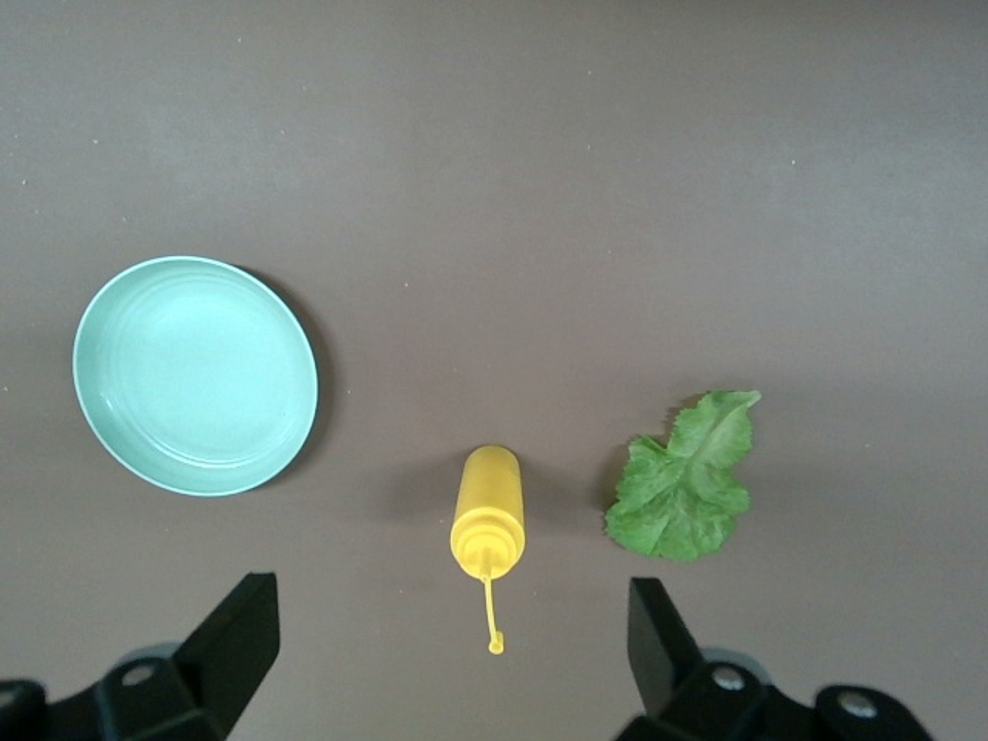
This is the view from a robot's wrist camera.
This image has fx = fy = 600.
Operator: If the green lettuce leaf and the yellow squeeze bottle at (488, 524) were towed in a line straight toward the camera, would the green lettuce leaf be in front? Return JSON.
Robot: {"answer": "no"}
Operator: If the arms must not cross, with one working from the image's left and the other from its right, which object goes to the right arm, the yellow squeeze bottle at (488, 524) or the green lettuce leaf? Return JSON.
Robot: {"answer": "the green lettuce leaf"}
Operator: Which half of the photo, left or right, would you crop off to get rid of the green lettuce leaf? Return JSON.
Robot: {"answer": "right"}
